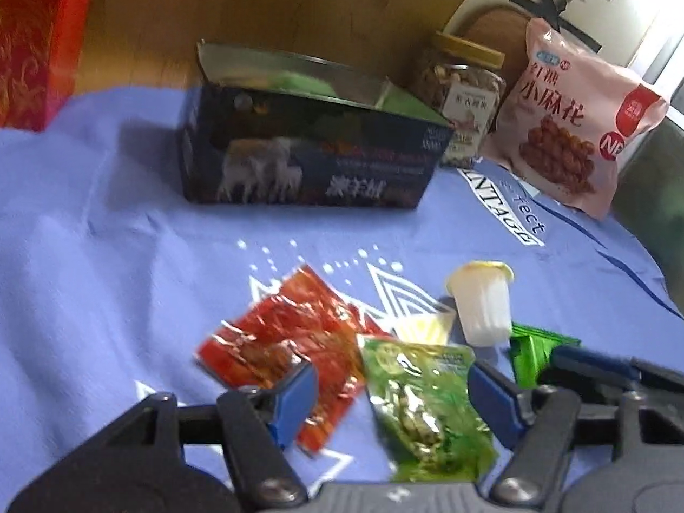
Measuring horizontal pixel position from the image's left edge, is the light green packet near <426, 401> nearer to that edge than the red packet near <290, 337>?
No
If this photo were rotated 90 degrees clockwise, would the red packet near <290, 337> be above or below the nut jar?
Above
Tap the light green packet near <426, 401> on its left side, camera view. Does the light green packet near <426, 401> end up farther or closer, relative to the dark green packet near <537, 353>?
Closer
Suppose a robot drags the dark green packet near <537, 353> a little to the right. Relative to the image, is that toward the centre or away from the centre?
Away from the centre
Drag the nut jar horizontally toward the nearest side edge of the frame. Which of its sides is at the back, left or right?
Left
If arms enter from the left and right edges of the photo and the nearer arm always does the grasp, should the right arm take the white jelly cup?
Yes
